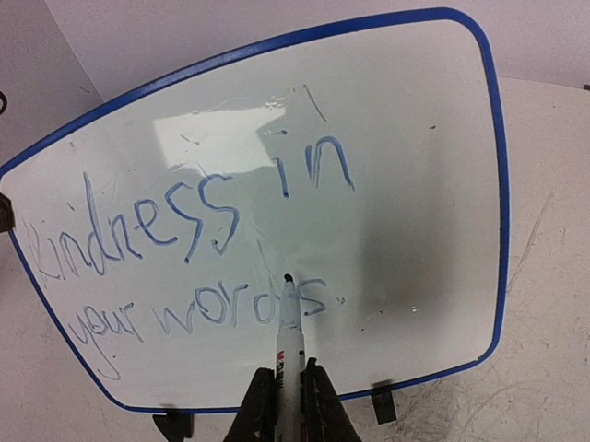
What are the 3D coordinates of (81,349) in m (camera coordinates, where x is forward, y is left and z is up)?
(0.190, 0.154, -0.095)

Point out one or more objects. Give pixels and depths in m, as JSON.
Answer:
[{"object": "white marker", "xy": [291, 321], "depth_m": 0.114}]

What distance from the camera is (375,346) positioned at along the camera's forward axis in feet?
0.555

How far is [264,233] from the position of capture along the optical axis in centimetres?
15.0

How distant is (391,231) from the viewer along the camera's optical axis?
14.6cm

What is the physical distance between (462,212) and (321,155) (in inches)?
2.96

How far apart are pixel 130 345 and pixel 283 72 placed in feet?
0.616

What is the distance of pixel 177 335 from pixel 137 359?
0.149ft

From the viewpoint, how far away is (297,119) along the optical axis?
0.430 ft

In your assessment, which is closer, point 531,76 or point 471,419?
point 471,419

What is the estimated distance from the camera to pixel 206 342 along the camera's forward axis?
0.176 m

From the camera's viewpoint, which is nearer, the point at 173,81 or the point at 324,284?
the point at 173,81

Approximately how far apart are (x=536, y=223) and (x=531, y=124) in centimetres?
16.8

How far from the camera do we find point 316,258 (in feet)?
0.501

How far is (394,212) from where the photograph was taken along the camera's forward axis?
0.467 feet

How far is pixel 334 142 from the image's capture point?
0.133 m

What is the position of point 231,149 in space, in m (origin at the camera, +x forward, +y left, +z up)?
(0.137, 0.025, 0.032)

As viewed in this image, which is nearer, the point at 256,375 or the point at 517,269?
the point at 256,375
